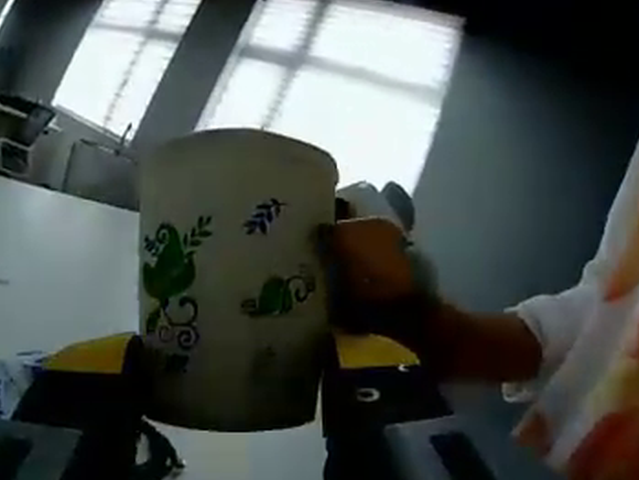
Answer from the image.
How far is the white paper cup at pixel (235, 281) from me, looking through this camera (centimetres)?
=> 9 centimetres
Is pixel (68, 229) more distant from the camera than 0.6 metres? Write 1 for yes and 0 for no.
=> 1
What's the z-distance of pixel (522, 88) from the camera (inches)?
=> 86 inches
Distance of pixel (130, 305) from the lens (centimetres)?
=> 67 centimetres
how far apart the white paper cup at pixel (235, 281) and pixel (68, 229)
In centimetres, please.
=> 94 centimetres
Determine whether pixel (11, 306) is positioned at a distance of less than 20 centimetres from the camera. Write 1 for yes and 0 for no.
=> 0
